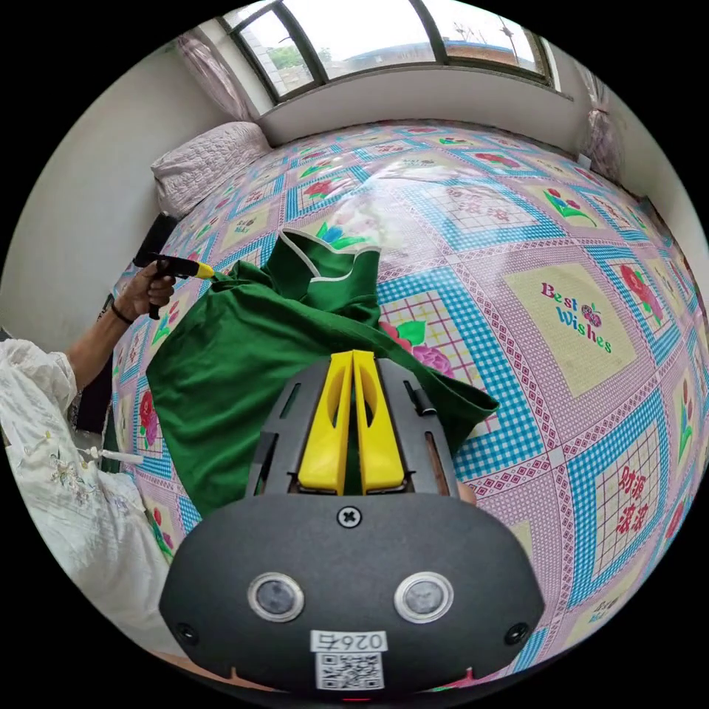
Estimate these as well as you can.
the spot at pixel <525, 249> observed depth: 226 millimeters
the spot at pixel <451, 516> observed depth: 43 millimeters
measured depth of the spot at pixel <288, 187>: 531 millimeters
distance from camera to the spot at pixel <468, 285>: 233 millimeters
